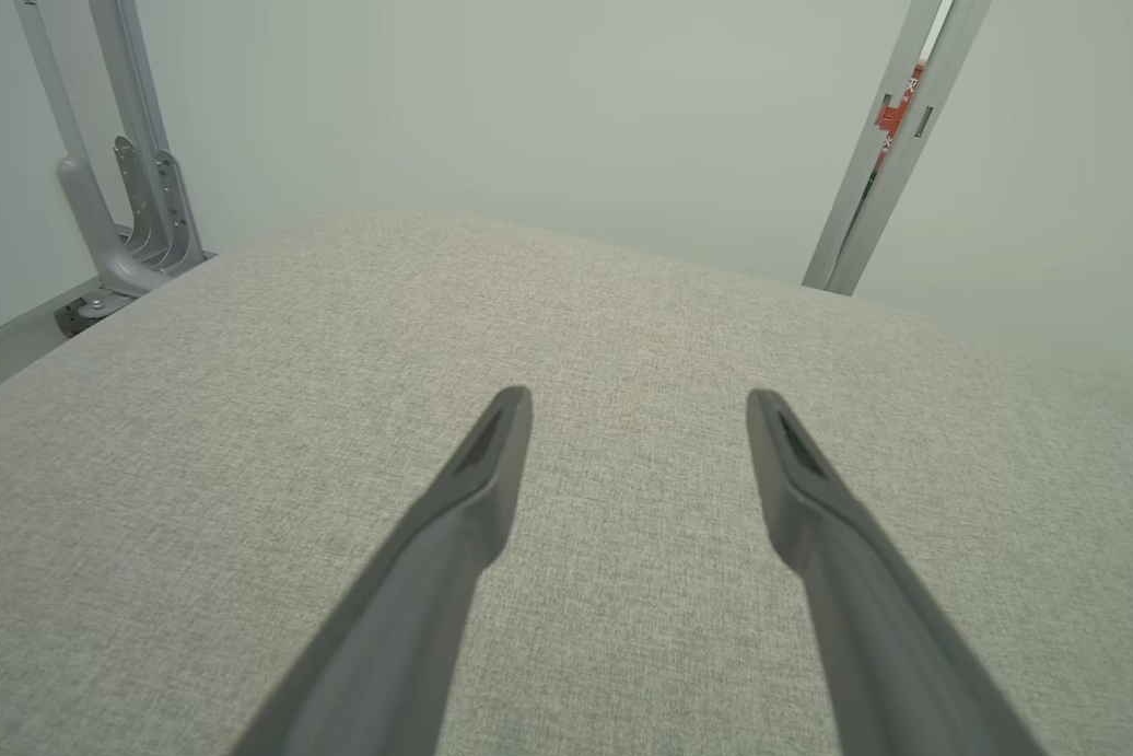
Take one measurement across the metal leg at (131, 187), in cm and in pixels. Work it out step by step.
Actual size: about 18.6 cm
Edges: (118, 137), (150, 259)
Size in the image = sqrt((150 - 118)^2 + (259 - 137)^2) = 126 px
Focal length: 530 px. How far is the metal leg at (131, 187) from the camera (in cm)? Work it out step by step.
Distance from the camera = focal length * actual size / size in the image = 530 * 18.6 / 126 = 78.2 cm
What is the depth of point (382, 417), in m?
0.241
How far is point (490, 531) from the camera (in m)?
0.080
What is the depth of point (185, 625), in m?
0.164
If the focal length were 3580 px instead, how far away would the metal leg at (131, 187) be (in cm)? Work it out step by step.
Distance from the camera = focal length * actual size / size in the image = 3580 * 18.6 / 126 = 528.5 cm
